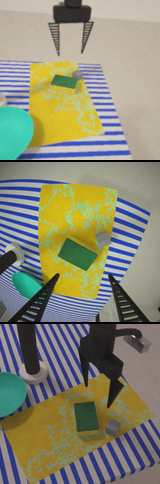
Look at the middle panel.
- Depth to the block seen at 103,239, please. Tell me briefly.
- Roughly 22.0 cm from the viewpoint.
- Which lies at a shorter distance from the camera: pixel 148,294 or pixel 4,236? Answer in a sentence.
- That's pixel 4,236.
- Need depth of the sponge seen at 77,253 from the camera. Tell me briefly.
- About 23.4 cm from the camera.
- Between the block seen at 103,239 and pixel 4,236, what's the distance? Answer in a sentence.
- My estimate is 36.1 cm.
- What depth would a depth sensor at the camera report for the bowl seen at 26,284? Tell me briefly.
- Roughly 34.1 cm.
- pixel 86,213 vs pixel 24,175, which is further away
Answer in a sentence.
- The farther one is pixel 24,175.
